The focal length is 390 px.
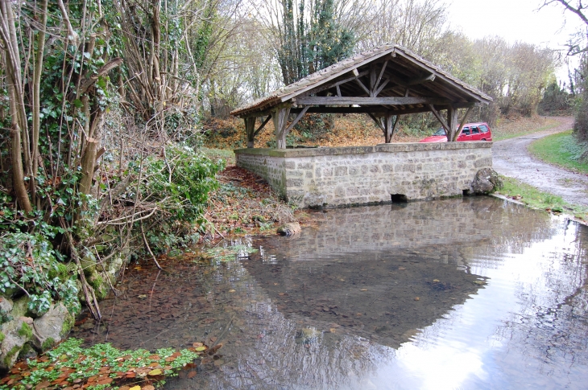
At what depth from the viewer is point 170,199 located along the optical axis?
5676 mm

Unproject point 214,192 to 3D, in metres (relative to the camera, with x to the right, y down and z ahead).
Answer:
(-1.94, -0.06, 9.48)

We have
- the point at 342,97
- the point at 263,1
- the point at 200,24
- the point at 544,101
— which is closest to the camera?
the point at 342,97

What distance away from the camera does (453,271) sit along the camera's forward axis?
210 inches

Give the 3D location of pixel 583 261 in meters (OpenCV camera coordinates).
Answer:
(4.20, 0.97, 5.63)

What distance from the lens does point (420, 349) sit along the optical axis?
344 cm

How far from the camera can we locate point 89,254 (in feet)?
14.3

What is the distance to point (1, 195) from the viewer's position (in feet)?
12.3

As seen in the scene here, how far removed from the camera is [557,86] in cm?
3478

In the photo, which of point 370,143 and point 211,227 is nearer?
point 211,227

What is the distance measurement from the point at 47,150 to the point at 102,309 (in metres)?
1.84

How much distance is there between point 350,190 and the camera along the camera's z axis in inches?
413

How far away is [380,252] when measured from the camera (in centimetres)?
638

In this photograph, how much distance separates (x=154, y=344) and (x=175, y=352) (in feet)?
0.95

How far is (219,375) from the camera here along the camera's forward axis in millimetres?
3092

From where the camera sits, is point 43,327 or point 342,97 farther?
point 342,97

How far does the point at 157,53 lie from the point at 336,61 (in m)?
11.1

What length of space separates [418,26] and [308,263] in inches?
830

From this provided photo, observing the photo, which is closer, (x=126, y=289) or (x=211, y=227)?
(x=126, y=289)

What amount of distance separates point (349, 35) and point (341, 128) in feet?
18.3

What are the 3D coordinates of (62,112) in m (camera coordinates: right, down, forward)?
(-2.44, -0.87, 4.08)

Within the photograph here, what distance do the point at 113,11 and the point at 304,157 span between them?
5214 millimetres

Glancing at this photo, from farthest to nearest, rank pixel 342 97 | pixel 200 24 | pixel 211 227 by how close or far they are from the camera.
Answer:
pixel 200 24, pixel 342 97, pixel 211 227
